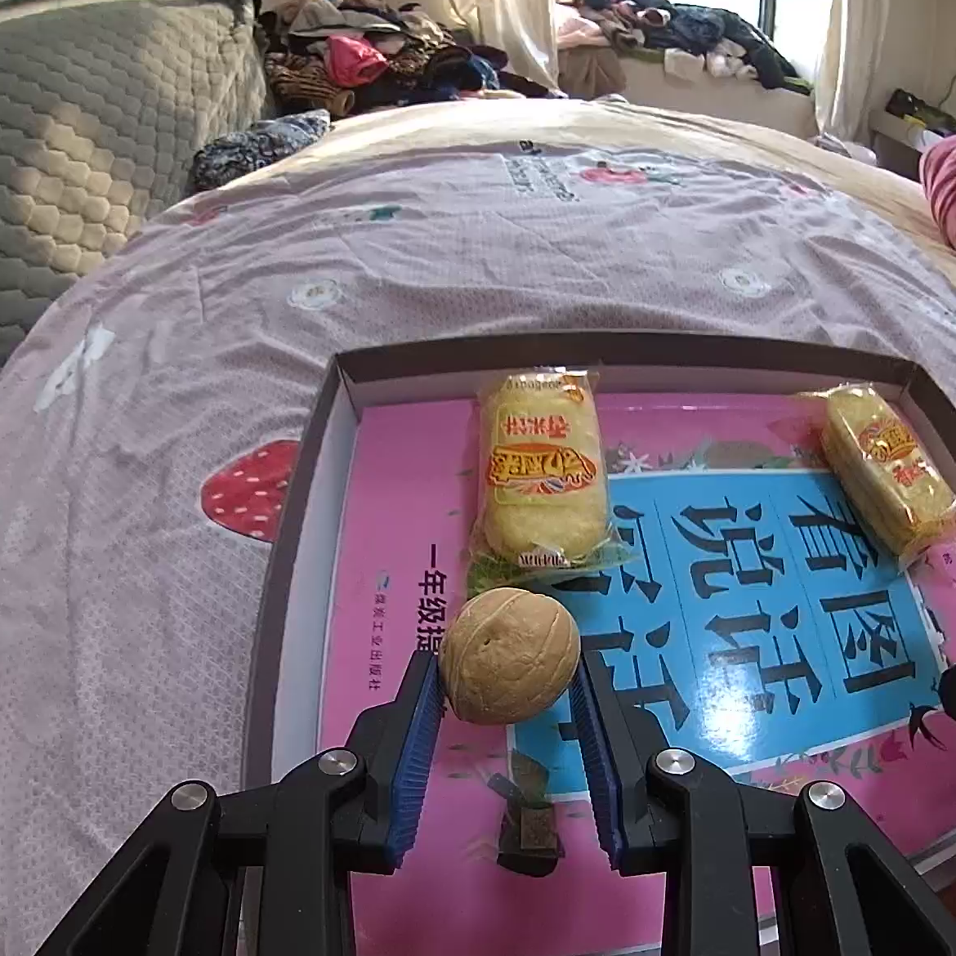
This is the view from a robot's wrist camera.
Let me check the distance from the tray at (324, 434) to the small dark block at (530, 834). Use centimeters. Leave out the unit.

15.6

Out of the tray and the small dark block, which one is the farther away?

tray

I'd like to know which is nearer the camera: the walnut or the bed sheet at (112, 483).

walnut

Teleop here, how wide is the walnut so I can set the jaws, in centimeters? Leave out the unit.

3.2

